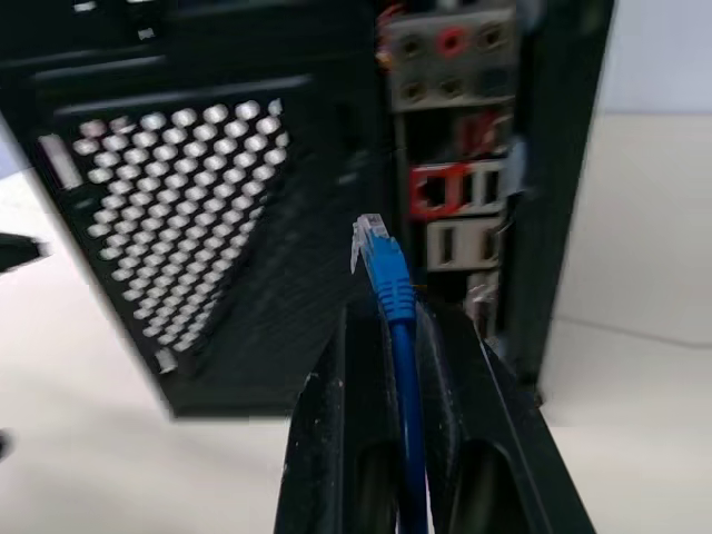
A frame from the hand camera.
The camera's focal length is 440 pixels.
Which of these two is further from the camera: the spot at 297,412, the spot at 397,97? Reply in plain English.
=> Probably the spot at 397,97.
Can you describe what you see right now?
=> A gripper holds a blue cable with a clear plastic plug in front of a black case with a perforated panel and a column of ports, on a white surface.
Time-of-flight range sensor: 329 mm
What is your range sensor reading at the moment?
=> It reads 329 mm.
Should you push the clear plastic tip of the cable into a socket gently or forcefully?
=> Gently
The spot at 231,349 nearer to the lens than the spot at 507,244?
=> No.
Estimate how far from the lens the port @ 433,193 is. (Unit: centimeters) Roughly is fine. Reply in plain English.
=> Close to 15 centimetres.
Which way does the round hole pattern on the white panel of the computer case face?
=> The panel is black, not white.
